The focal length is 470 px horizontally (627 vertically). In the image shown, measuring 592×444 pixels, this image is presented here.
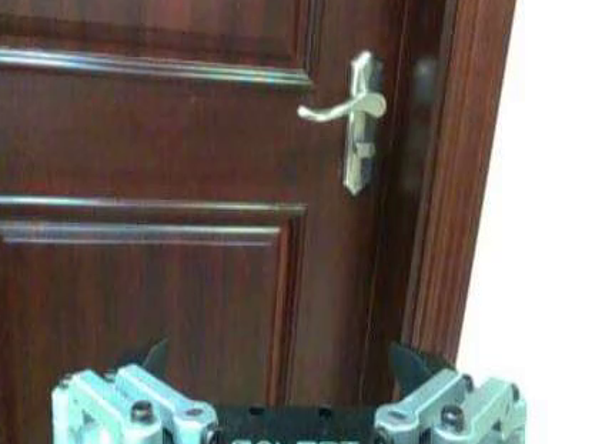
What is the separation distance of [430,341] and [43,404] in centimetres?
56.4

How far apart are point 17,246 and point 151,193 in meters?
0.190

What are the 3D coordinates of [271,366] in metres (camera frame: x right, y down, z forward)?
(-0.040, 0.171, 0.751)

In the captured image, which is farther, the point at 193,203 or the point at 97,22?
the point at 193,203

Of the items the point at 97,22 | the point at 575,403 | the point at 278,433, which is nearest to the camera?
the point at 278,433

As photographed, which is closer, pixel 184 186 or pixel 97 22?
pixel 97 22

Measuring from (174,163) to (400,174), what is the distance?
31.5 centimetres

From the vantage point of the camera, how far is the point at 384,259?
0.709m

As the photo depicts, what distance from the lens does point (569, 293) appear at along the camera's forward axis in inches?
28.19

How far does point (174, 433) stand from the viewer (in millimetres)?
165

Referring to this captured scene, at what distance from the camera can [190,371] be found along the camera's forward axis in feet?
2.363

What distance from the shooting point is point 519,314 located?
0.705 meters

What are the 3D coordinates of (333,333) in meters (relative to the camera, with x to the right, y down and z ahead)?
(0.058, 0.132, 0.761)

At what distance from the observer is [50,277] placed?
0.632 metres

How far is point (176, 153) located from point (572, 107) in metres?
0.530

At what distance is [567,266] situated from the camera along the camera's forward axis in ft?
2.306

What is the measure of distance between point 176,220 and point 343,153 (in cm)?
25.2

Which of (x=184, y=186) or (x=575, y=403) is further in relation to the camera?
(x=575, y=403)

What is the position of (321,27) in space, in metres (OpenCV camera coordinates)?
(0.035, -0.200, 0.637)

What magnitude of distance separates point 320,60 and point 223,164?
173 millimetres

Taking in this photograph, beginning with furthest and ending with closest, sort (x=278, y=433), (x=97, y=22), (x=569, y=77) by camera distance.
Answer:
1. (x=569, y=77)
2. (x=97, y=22)
3. (x=278, y=433)

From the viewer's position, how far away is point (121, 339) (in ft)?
2.231

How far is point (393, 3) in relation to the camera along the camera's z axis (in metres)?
0.649
